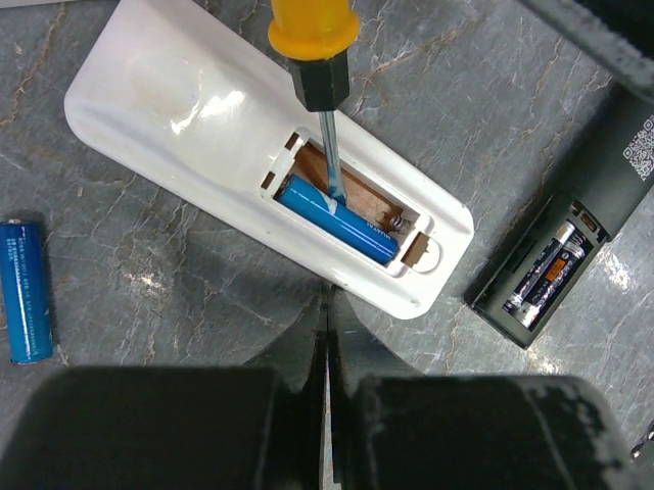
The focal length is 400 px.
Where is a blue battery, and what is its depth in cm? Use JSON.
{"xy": [24, 278], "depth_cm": 11.4}
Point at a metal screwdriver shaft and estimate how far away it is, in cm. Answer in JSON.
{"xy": [328, 127], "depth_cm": 10.9}
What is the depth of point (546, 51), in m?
0.16
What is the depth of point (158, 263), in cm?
13.3
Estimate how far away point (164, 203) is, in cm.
13.0
